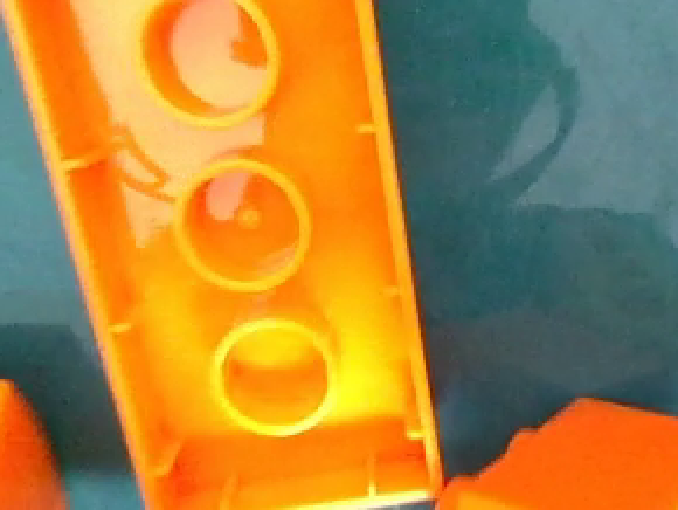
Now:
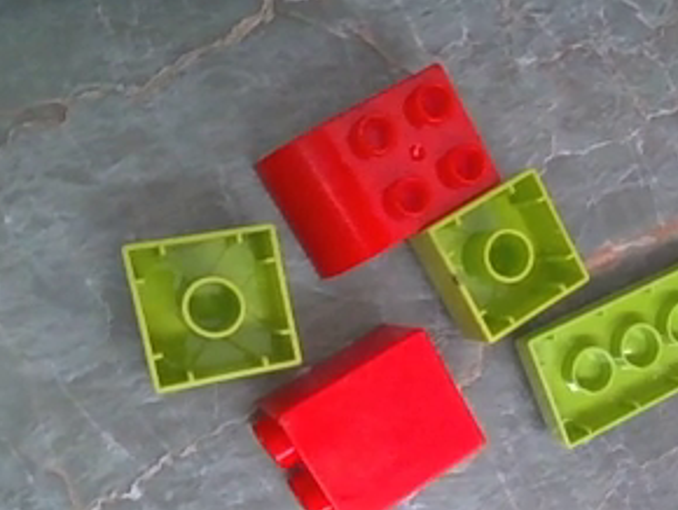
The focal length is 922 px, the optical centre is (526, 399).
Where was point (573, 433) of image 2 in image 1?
out of view
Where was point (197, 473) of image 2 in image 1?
out of view
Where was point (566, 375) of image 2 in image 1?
out of view
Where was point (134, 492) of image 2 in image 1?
out of view
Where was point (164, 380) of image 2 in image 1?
out of view
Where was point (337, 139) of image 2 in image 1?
out of view
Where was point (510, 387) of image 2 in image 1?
out of view
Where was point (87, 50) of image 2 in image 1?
out of view
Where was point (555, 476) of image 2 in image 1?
out of view
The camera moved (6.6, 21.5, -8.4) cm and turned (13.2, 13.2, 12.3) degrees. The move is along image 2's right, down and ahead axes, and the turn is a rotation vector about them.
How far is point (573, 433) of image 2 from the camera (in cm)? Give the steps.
In image 1: out of view, so can't triangulate
Estimated depth ≈ 25.1 cm
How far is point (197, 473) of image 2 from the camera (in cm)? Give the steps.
In image 1: out of view, so can't triangulate
Estimated depth ≈ 22.1 cm
